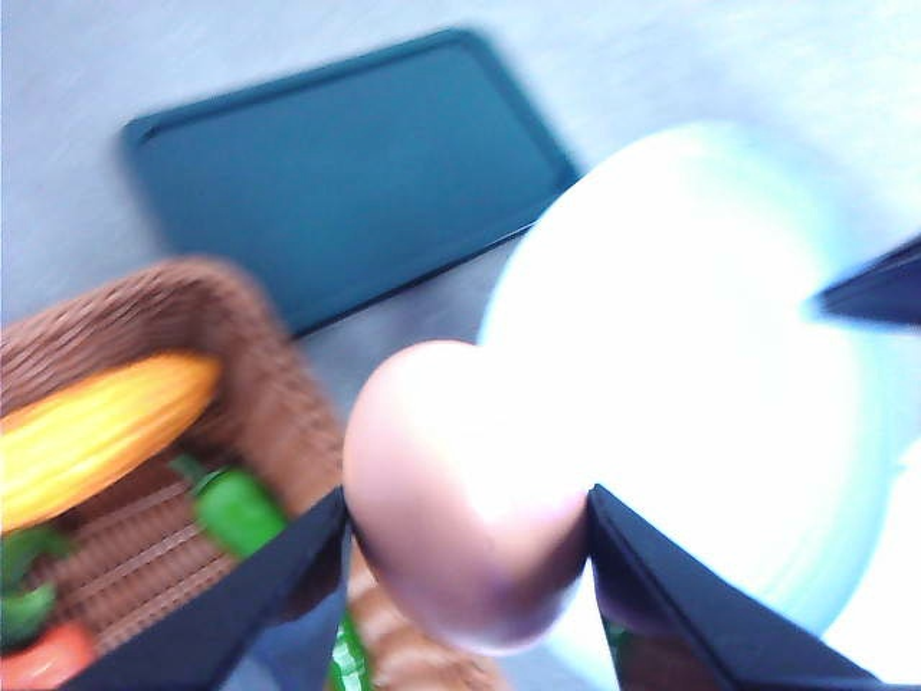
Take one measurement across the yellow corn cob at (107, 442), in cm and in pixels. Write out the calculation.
Actual span ≈ 4.5 cm
Edge pixels: (80, 382), (123, 475)
Apparent span = sqrt((123 - 80)^2 + (475 - 382)^2) = 102 px
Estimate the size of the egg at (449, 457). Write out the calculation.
Actual span ≈ 5.2 cm
Edge pixels: (406, 350), (527, 645)
Apparent span = sqrt((527 - 406)^2 + (645 - 350)^2) = 319 px
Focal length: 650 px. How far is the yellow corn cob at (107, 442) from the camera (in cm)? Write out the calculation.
Distance = focal length * actual span / apparent span = 650 * 4.5 / 102 = 28.7 cm
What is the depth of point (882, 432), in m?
0.270
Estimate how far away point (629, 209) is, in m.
0.242
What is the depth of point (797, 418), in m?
0.268
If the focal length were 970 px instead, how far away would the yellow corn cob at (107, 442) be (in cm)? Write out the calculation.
Distance = focal length * actual span / apparent span = 970 * 4.5 / 102 = 42.8 cm
